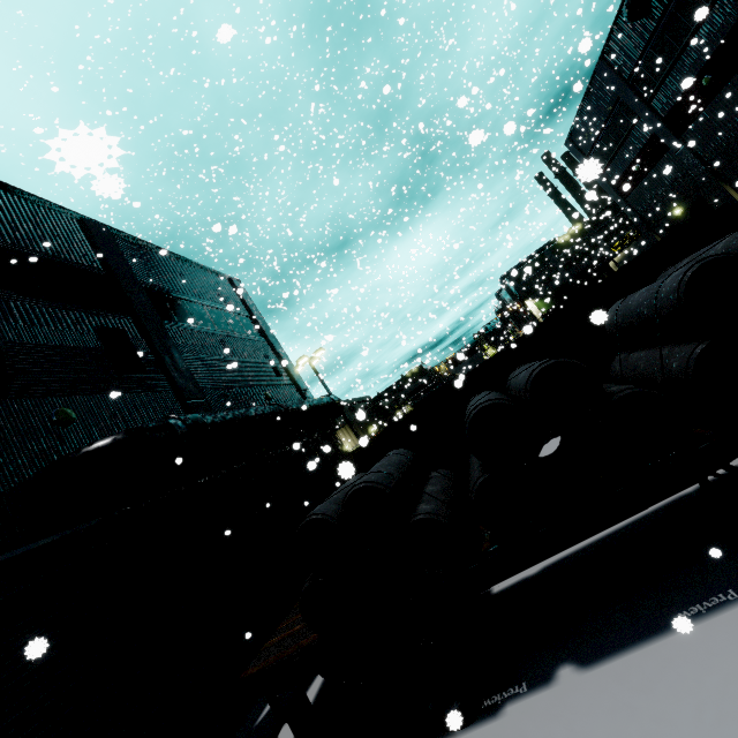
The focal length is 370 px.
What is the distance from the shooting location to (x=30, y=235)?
34.0 feet

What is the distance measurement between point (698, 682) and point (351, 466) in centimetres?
399

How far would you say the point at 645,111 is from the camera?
22.4 m

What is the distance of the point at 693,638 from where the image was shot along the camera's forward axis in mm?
3820

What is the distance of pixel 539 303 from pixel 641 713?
7527 centimetres

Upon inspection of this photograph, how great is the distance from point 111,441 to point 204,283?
11984 millimetres

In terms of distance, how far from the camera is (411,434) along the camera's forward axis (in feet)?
39.1

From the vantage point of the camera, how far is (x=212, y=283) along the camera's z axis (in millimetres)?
18406

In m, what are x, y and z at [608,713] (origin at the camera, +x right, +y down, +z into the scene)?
(2.37, 3.41, 3.65)

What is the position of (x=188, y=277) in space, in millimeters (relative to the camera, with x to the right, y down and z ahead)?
(-8146, -4138, 16656)

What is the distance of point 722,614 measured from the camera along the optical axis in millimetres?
3867

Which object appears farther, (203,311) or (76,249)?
(203,311)

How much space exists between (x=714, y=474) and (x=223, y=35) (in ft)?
22.9

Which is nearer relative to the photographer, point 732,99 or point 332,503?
point 332,503

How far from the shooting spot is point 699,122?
795 inches

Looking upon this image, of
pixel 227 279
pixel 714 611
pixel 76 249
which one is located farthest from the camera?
pixel 227 279

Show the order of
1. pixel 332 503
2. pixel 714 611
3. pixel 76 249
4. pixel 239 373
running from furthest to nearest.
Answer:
pixel 239 373, pixel 76 249, pixel 332 503, pixel 714 611

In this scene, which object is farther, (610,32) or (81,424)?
(610,32)

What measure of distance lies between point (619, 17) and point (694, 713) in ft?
99.1

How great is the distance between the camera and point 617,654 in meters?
4.17

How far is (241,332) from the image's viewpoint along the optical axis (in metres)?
18.0

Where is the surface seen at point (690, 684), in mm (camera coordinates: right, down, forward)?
(2998, 2945, 3445)

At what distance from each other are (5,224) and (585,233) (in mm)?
80232
